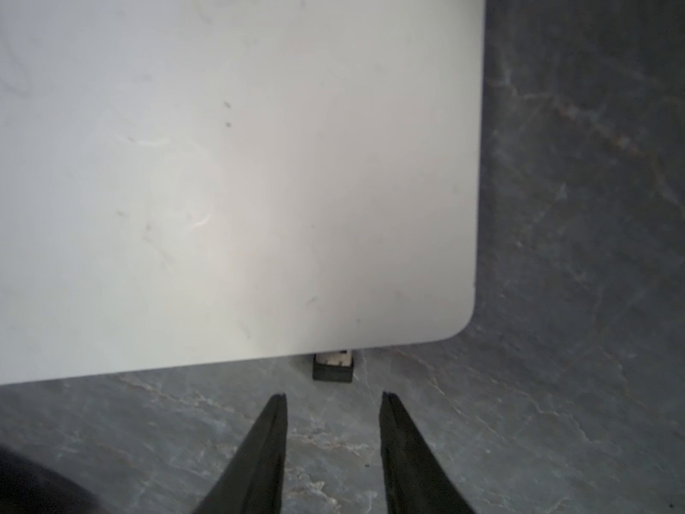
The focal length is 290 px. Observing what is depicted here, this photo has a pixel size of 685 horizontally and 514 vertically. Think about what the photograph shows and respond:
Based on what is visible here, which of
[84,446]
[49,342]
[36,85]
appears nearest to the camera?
[36,85]

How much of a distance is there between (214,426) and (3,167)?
0.346ft

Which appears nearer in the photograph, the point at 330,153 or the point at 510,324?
the point at 330,153

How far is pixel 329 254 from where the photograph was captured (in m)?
0.075

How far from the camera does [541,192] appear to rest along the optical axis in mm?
81

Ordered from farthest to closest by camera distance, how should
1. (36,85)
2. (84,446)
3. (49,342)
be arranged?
(84,446) > (49,342) > (36,85)

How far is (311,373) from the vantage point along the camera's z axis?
4.24 inches

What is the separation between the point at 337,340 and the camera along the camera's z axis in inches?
3.35

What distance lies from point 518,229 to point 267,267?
7.2cm

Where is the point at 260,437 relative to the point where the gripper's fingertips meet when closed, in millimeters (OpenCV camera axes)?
(-18, -4, -20)

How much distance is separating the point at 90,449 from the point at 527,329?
7.37 inches

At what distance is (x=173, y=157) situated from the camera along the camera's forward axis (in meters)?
0.065

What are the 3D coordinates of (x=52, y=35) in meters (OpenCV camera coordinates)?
(-0.060, -0.042, 0.055)

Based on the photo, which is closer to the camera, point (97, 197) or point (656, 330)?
point (97, 197)

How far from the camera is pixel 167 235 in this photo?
0.073 meters

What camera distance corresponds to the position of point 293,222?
0.236ft

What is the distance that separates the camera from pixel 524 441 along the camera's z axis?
0.121 metres

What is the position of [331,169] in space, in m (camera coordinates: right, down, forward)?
(-0.003, -0.019, 0.068)

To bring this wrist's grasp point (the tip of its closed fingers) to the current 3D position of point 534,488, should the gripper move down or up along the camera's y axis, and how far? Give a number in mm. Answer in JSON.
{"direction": "down", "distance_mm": 47}

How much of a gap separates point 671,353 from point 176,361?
16.3 centimetres

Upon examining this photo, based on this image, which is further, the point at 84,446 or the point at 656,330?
the point at 84,446

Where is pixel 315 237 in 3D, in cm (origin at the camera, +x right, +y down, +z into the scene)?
(-0.7, -0.5, 7.4)

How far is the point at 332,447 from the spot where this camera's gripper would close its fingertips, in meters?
0.039

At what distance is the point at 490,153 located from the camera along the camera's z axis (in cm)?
7.7

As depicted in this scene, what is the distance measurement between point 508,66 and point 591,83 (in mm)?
21

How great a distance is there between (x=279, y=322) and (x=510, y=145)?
76 millimetres

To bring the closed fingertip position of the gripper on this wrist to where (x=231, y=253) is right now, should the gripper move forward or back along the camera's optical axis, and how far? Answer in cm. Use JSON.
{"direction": "back", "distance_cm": 2.2}
